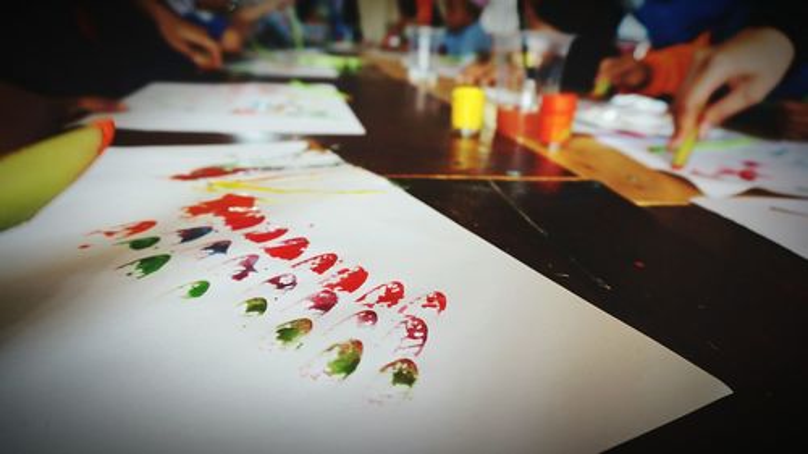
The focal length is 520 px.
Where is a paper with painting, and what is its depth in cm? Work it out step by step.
Pixel: (238, 109)
Edges: (89, 118), (354, 115)
Size in the image = √((354 - 89)² + (118 - 115)²) = 265 px
Real size ≈ 36.3 cm
Distance = focal length × real size / size in the image = 520 × 36.3 / 265 = 71.2 cm
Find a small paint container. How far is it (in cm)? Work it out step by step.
Pixel: (556, 118)
Edges: (550, 149), (563, 94)
Size in the image = √((563 - 550)² + (149 - 94)²) = 57 px
Real size ≈ 6.5 cm
Distance = focal length × real size / size in the image = 520 × 6.5 / 57 = 59.3 cm
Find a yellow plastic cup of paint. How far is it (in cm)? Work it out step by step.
Pixel: (467, 110)
Edges: (467, 136), (469, 86)
Size in the image = √((469 - 467)² + (136 - 86)²) = 50 px
Real size ≈ 6.1 cm
Distance = focal length × real size / size in the image = 520 × 6.1 / 50 = 63.4 cm
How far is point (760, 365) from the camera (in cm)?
29.2
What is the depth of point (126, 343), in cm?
28.6
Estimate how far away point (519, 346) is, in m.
0.293
